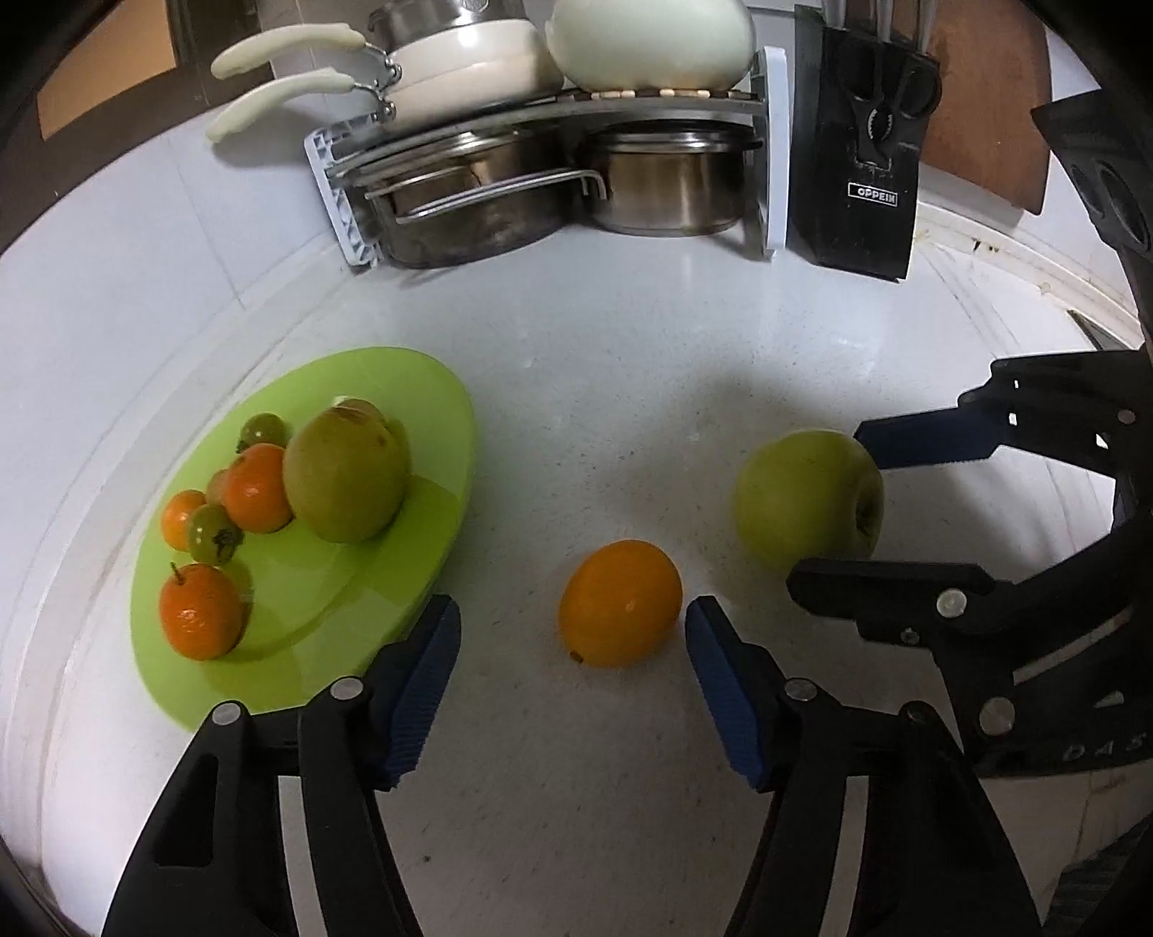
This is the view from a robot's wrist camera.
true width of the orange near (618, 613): 33 mm
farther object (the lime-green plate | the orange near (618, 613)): the lime-green plate
